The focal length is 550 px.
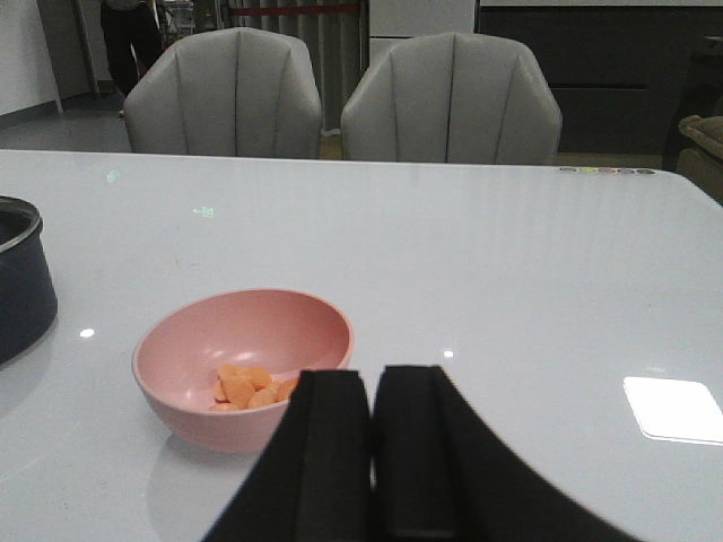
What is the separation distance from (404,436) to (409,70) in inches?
50.44

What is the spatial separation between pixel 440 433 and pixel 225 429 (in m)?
0.237

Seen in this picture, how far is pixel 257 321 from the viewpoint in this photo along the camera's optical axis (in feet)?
1.349

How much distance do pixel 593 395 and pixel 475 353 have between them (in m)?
0.088

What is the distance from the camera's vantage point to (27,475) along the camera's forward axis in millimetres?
329

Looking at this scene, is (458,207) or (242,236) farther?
(458,207)

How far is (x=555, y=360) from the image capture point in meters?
0.426

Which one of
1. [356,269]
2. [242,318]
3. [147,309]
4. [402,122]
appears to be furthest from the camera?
[402,122]

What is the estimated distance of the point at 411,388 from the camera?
0.102 m

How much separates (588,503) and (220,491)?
0.205m

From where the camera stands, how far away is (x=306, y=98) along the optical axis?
1.278 m

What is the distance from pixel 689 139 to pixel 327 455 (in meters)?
1.738

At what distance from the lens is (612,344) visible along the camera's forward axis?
0.444m

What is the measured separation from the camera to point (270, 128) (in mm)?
1367

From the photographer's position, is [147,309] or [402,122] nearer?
[147,309]

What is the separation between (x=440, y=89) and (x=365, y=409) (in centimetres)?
128.0

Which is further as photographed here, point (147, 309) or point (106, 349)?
point (147, 309)

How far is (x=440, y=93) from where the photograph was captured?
129.3 cm

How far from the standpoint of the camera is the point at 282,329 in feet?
1.336

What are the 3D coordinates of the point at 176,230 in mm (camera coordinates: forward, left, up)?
(656, 213, 32)

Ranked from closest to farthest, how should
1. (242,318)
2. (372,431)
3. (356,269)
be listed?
(372,431), (242,318), (356,269)

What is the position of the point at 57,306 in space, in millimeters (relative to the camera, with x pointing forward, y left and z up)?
(479, 257, -42)

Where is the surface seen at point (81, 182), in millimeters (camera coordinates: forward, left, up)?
(824, 407, 111)
